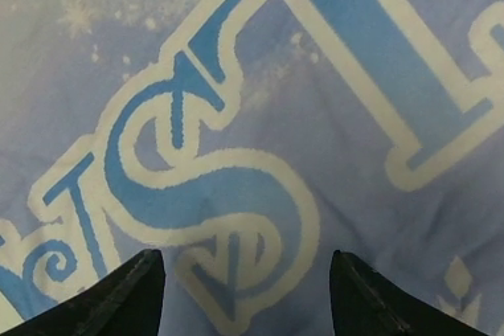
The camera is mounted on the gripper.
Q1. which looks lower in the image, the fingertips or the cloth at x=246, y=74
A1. the fingertips

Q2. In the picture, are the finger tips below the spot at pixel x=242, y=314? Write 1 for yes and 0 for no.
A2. 0

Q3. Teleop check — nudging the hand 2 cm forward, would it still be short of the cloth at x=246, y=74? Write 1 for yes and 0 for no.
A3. 1

